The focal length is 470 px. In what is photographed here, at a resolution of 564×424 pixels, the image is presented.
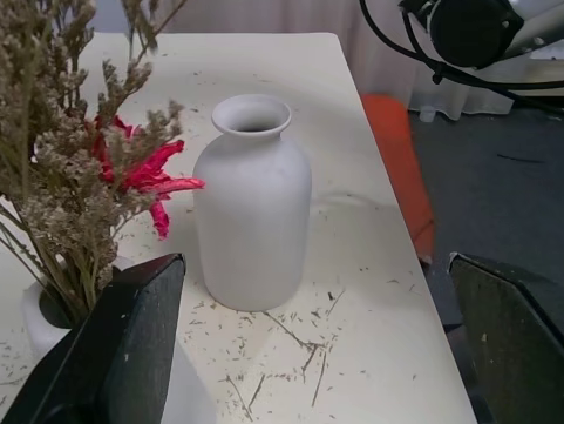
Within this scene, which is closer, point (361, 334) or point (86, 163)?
point (86, 163)

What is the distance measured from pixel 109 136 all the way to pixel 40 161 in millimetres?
26

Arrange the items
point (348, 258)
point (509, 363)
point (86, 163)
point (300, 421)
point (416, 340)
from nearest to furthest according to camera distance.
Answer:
point (509, 363) < point (86, 163) < point (300, 421) < point (416, 340) < point (348, 258)

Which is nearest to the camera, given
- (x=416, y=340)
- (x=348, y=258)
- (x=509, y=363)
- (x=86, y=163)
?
(x=509, y=363)

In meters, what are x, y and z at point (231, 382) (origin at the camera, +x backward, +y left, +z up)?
(-0.283, 0.031, -0.106)

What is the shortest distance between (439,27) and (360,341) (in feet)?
0.75

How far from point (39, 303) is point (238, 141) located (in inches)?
5.51

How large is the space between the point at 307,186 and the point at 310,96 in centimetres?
30.9

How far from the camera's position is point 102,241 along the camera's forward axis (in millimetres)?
130

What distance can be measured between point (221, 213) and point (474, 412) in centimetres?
19.4

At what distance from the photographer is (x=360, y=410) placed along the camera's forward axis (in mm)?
272

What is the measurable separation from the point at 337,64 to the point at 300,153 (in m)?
0.41

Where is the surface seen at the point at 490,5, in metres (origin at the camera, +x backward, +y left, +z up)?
(-0.317, -0.139, 0.137)

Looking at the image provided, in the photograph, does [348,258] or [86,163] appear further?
[348,258]

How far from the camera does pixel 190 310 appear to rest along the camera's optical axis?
0.32m

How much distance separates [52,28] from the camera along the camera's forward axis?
107mm

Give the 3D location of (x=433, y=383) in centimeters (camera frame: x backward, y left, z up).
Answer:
(-28.8, -9.5, -10.8)

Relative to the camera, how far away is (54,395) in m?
0.06

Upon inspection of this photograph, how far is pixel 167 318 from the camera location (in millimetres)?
93

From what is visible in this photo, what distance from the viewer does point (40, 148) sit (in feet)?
0.36

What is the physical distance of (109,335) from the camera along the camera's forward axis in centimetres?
6.7

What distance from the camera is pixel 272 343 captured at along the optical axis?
30.5 centimetres

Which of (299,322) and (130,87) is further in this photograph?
(299,322)
